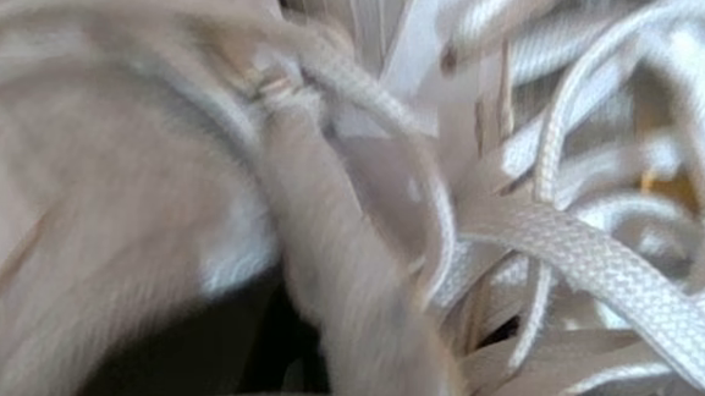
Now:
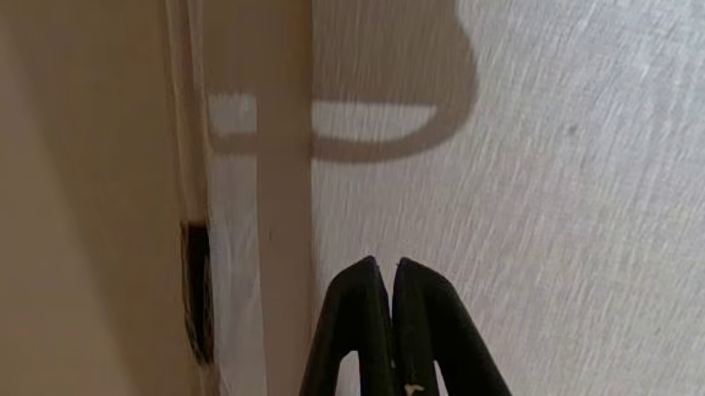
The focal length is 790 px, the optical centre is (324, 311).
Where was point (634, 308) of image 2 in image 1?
out of view
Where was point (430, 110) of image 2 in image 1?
out of view
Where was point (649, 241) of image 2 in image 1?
out of view
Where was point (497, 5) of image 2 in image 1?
out of view
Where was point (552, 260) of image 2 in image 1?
out of view
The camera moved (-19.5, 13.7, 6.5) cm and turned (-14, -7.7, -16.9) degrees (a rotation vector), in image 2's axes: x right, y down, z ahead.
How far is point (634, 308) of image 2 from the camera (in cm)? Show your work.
Match in image 1: out of view, so can't triangulate
Depth by eye ~ 26.1 cm
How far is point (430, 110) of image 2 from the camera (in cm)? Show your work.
Match in image 1: out of view, so can't triangulate
Depth by eye ~ 23.4 cm
